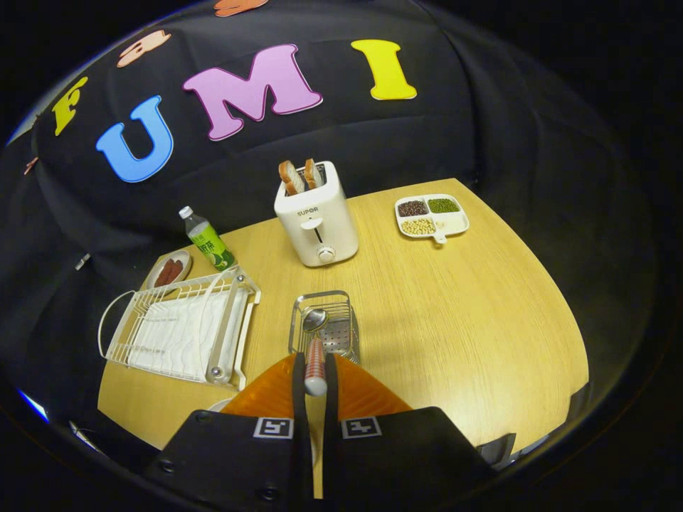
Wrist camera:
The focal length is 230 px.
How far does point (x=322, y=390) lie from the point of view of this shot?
about 9.9 centimetres

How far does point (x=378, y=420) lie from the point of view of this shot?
about 6.2 centimetres

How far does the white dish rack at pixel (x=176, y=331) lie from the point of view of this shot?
about 39.6 centimetres

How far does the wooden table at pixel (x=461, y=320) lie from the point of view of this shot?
about 29.3 centimetres

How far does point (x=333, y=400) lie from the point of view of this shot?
about 8.3 centimetres

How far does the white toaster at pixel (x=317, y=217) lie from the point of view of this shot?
about 37.6 centimetres

